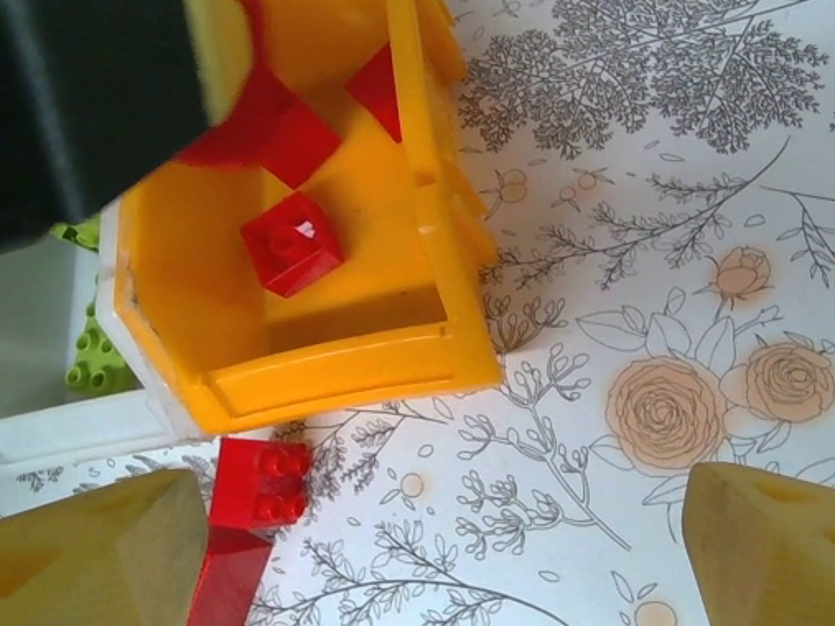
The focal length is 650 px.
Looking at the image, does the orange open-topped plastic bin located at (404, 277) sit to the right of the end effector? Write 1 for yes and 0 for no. 0
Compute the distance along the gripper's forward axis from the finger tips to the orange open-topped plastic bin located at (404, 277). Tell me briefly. 171 mm along the approach axis.
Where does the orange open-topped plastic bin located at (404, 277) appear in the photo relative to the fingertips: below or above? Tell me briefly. The orange open-topped plastic bin located at (404, 277) appears above the fingertips in the photo.
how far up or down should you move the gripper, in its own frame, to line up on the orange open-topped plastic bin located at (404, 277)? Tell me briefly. Go 53 mm down.
